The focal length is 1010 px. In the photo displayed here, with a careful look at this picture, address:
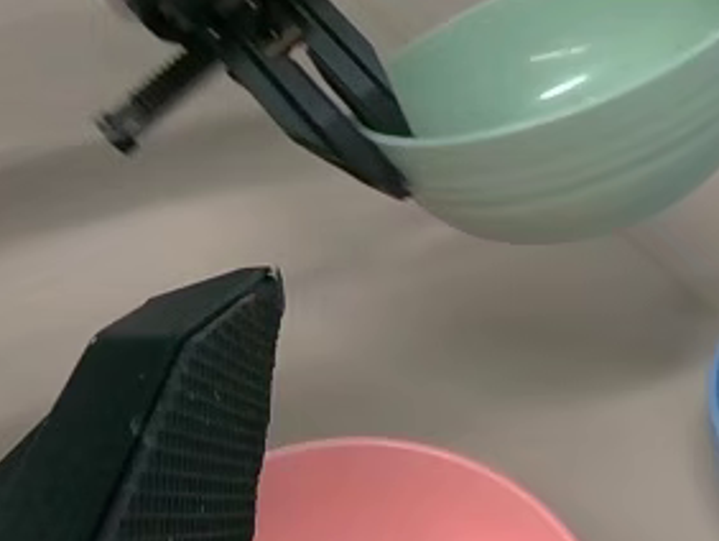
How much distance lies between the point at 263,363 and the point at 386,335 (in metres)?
0.302

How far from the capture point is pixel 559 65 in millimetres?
375

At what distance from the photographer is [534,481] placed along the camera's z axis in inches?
13.39

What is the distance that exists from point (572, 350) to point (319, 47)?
160mm

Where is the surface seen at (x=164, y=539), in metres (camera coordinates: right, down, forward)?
(-0.013, 0.018, 0.072)

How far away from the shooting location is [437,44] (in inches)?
14.72

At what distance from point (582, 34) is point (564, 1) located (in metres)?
0.014

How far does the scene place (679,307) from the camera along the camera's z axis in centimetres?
41.4

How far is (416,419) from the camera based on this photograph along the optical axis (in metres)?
0.364

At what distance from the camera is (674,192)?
286 mm

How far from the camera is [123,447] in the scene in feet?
0.225

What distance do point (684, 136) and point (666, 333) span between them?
0.149m

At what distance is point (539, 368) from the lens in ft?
1.267

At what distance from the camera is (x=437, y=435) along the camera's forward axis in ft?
1.173

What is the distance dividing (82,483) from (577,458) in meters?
0.301

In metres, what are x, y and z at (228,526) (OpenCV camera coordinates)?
(-0.010, 0.021, 0.086)

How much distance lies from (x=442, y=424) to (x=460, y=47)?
0.140 metres

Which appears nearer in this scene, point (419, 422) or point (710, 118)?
point (710, 118)

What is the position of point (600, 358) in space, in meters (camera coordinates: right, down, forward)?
(0.095, 0.035, 0.392)
